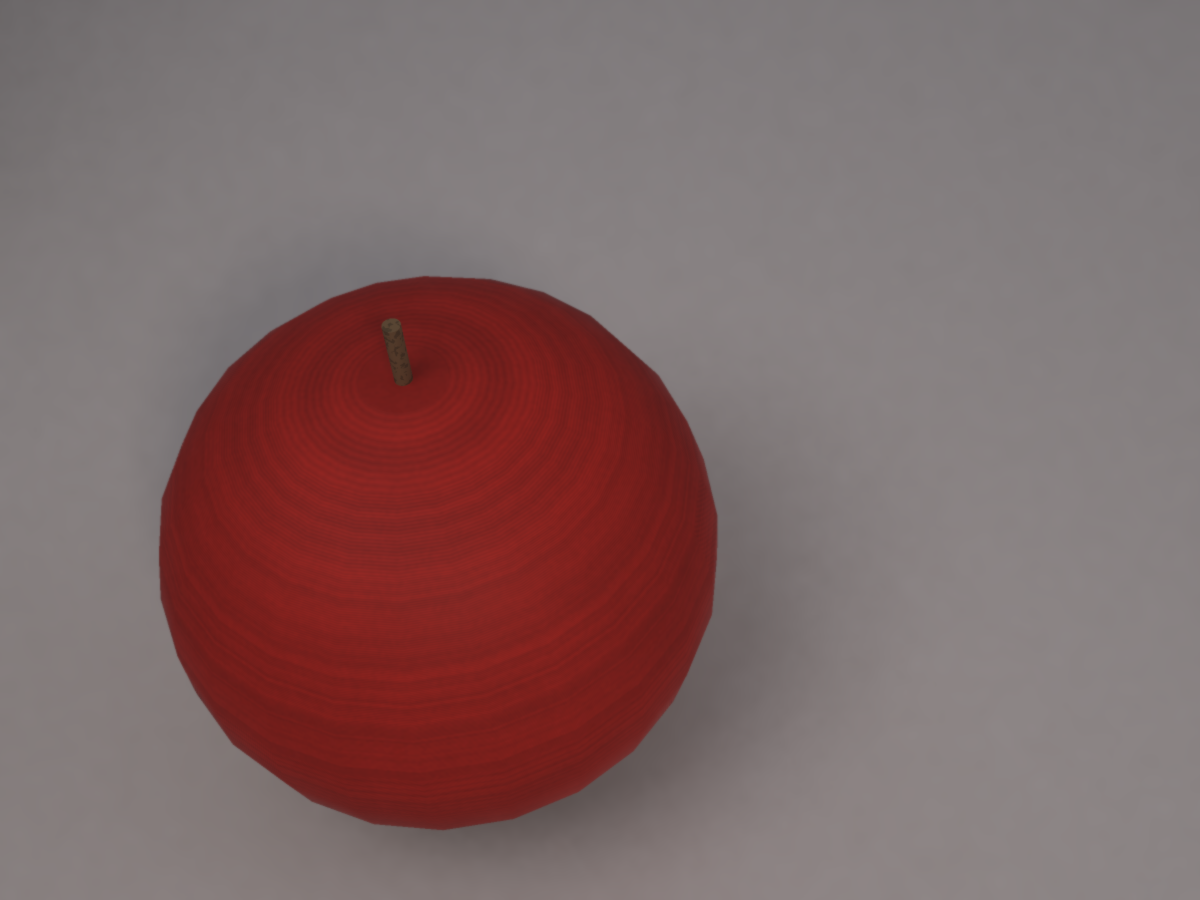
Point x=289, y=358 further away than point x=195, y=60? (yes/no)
no
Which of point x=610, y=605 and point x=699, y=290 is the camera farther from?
point x=699, y=290
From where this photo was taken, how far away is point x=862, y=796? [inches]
9.6 in
